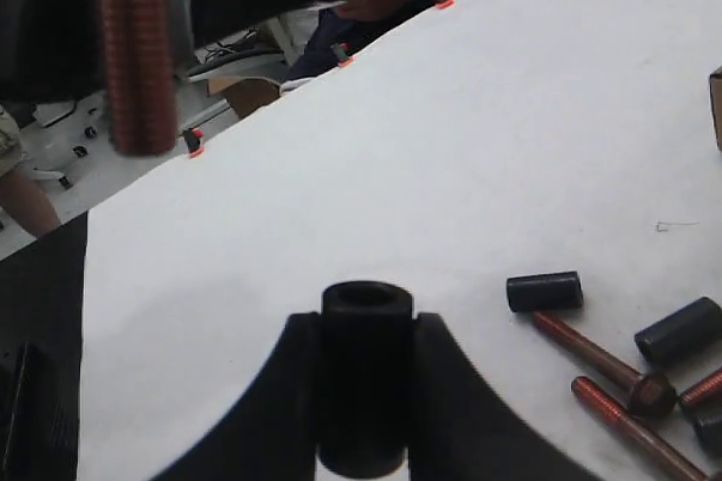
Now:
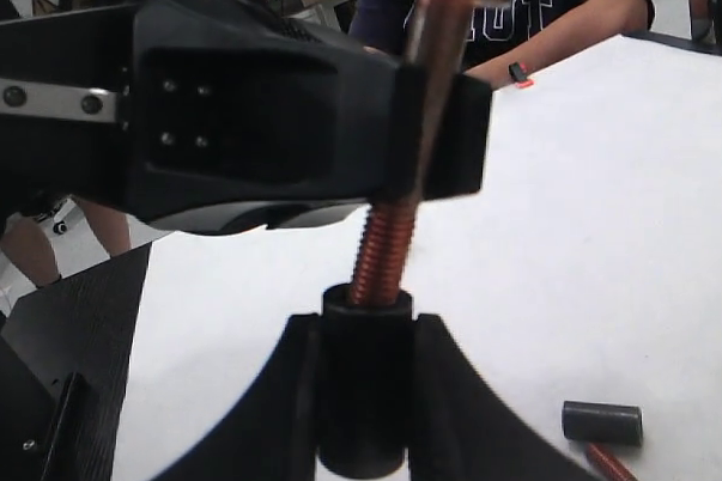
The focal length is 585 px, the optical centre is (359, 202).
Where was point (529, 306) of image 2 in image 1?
[470, 205]
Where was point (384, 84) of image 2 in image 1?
moved
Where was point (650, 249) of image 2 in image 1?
[576, 135]
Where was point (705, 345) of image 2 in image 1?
[632, 210]
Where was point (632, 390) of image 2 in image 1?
[570, 260]
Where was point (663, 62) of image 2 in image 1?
out of view
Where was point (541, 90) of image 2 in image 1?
[461, 7]
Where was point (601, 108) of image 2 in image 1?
[521, 16]
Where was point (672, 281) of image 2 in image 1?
[598, 160]
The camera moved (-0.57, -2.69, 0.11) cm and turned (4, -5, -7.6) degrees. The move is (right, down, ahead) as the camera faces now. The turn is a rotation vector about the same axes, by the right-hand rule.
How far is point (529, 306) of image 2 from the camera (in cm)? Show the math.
Match in image 1: (470, 205)
Lens distortion: small
Without the rotation = (470, 205) rotated by (-4, 5, 7.6) degrees = (520, 265)
Parallax in y = 265 - 306 = -41 px
Pixels from centre = 265 - 202 = 63 px
Depth = (focal length * move down - pixels from centre * move ahead) / parallax = (585 * (-2.69) - 63 * 0.11) / (-41) = (-1573.65 - 6.93) / (-41) = -1580.58 / (-41) = 38.6 cm
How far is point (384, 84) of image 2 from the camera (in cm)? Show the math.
Match in image 1: it moved, so can't triangulate
Depth by eye ≈ 9.9 cm
